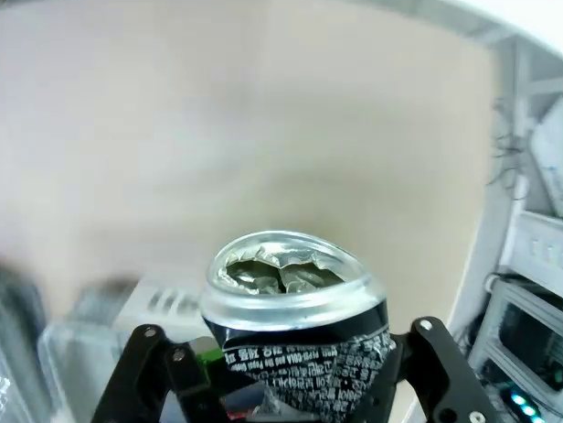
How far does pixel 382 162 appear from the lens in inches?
11.55

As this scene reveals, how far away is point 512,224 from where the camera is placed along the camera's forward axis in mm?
1204

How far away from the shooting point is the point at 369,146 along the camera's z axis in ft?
0.951

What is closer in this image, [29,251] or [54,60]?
[54,60]

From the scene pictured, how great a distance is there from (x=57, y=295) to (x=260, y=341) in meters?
0.324

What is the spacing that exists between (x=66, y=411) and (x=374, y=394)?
0.327m

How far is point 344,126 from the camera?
0.285 meters

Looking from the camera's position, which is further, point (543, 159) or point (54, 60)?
point (543, 159)

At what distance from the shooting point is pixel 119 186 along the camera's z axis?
0.283 meters

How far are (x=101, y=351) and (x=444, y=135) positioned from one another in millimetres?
420

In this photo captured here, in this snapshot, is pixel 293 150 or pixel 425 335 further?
pixel 293 150

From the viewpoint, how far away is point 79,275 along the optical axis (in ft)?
0.977

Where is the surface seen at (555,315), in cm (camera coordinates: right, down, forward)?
(100.6, 37.4, 86.9)

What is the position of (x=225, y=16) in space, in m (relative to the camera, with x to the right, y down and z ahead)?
(-0.051, -0.176, 0.259)

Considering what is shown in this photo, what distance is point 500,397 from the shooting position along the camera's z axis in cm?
116.2

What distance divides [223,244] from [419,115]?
221 millimetres

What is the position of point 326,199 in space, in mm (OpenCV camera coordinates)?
(41, -11, 297)

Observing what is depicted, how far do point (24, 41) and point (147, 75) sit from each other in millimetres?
170

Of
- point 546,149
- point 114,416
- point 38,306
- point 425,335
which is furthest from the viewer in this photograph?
point 546,149

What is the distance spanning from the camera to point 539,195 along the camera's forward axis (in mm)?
1188

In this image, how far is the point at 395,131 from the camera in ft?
0.947

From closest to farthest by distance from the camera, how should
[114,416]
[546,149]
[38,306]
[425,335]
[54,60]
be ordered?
[114,416] → [425,335] → [54,60] → [38,306] → [546,149]

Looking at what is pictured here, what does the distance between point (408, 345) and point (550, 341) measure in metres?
1.614
